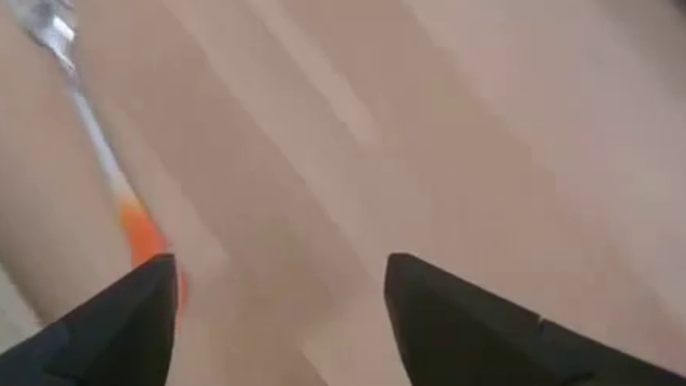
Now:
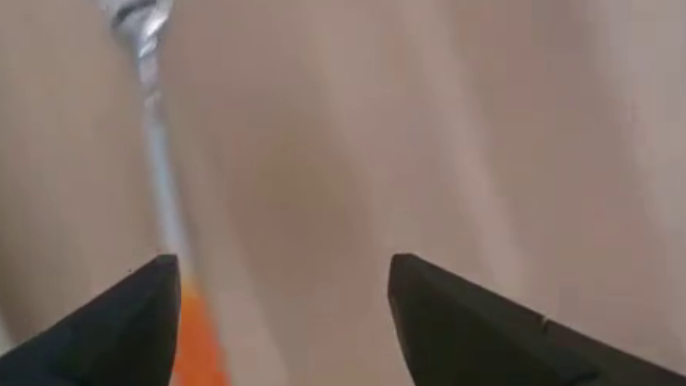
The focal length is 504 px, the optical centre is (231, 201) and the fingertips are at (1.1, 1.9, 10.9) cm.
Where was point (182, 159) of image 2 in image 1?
[105, 112]
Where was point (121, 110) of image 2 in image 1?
[53, 92]
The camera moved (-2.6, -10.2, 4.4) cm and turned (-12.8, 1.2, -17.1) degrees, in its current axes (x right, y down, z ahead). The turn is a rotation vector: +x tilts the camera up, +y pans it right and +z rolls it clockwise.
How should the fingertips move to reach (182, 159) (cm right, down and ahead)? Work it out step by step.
Match in image 1: (105, 112)
Lens distortion: small
Without the rotation = (105, 112) rotated by (12.8, -1.2, 17.1) degrees = (136, -49)
Disparity in y = -49 − 159 = -208 px
Pixels from centre = -49 − 201 = -250 px
Depth = (focal length × move down − pixels from centre × move ahead) / disparity = (504 × (-10.2) − (-250) × 4.4) / (-208) = (-5140.8 − (-1100)) / (-208) = -4040.8 / (-208) = 19.4 cm
Right of the camera = (x − centre x) × depth / focal length = (182 − 231) × 19.4 / 504 = -1.9 cm
Down from the camera = (y − centre y) × depth / focal length = (159 − 201) × 19.4 / 504 = -1.6 cm
From the fingertips = (right, down, depth) − fingertips = (-1.9, -1.6, 19.4) − (1.1, 1.9, 10.9) = (-3.0, -3.5, 8.5) cm
Between the fingers? no
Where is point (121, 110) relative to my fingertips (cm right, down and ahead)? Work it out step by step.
Match in image 1: (53, 92)
Lens distortion: small
Without the rotation = (53, 92) rotated by (12.8, -1.2, 17.1) degrees = (86, -90)
Disparity in y = -90 − 110 = -200 px
Pixels from centre = -90 − 201 = -291 px
Depth = (focal length × move down − pixels from centre × move ahead) / disparity = (504 × (-10.2) − (-291) × 4.4) / (-200) = (-5140.8 − (-1280.4)) / (-200) = -3860.4 / (-200) = 19.3 cm
Right of the camera = (x − centre x) × depth / focal length = (121 − 231) × 19.3 / 504 = -4.2 cm
Down from the camera = (y − centre y) × depth / focal length = (110 − 201) × 19.3 / 504 = -3.5 cm
From the fingertips = (right, down, depth) − fingertips = (-4.2, -3.5, 19.3) − (1.1, 1.9, 10.9) = (-5.3, -5.4, 8.4) cm
Between the fingers? no
